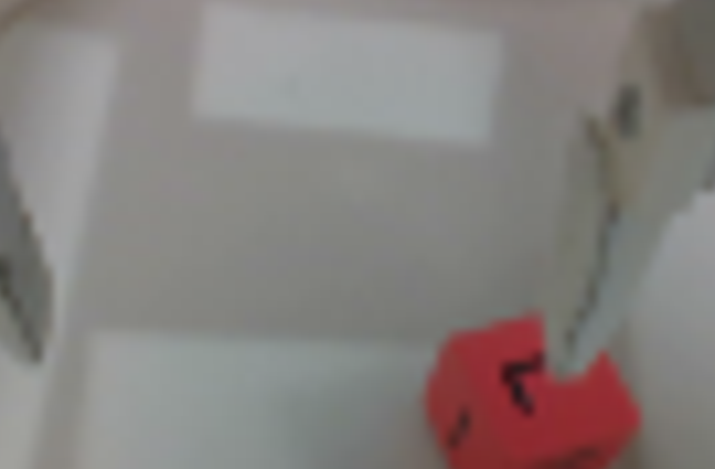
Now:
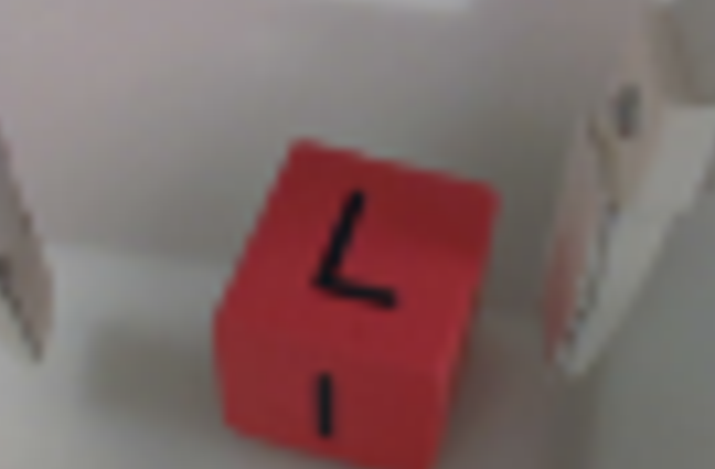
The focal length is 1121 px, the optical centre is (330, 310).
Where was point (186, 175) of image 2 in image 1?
[331, 275]
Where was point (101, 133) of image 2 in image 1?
[260, 247]
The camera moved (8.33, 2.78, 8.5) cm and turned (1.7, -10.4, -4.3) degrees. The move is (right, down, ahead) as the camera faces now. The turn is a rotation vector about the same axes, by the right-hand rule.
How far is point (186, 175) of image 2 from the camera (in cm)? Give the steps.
Match in image 1: (331, 275)
Lens distortion: small
With the camera's turn undone = (331, 275) rotated by (-1.7, 10.4, 4.3) degrees = (538, 316)
Disparity in x = 538 - 186 = 352 px
Pixels from centre = 538 - 330 = 208 px
Depth = (focal length · move right - pixels from centre · move ahead) / disparity = (1121 · 8.33 - 208 · 8.5) / 352 = (9337.93 - 1768) / 352 = 7569.93 / 352 = 21.5 cm
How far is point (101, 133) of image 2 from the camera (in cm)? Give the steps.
Match in image 1: (260, 247)
Lens distortion: small
With the camera's turn undone = (260, 247) rotated by (-1.7, 10.4, 4.3) degrees = (468, 283)
Disparity in x = 468 - 101 = 367 px
Pixels from centre = 468 - 330 = 138 px
Depth = (focal length · move right - pixels from centre · move ahead) / disparity = (1121 · 8.33 - 138 · 8.5) / 367 = (9337.93 - 1173) / 367 = 8164.93 / 367 = 22.2 cm
